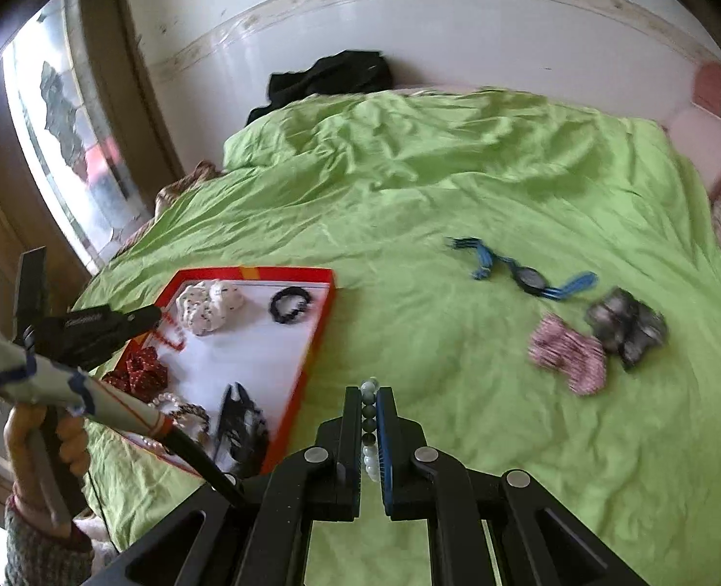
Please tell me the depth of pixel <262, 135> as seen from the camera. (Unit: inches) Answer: Approximately 24.3 inches.
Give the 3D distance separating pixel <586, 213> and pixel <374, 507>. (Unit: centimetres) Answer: Approximately 52.2 centimetres.
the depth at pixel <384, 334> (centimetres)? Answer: Approximately 31.0 centimetres.
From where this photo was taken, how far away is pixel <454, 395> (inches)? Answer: Approximately 9.9 inches.
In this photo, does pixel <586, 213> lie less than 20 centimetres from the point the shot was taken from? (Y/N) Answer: N.
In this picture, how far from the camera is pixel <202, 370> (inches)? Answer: Approximately 11.8 inches.
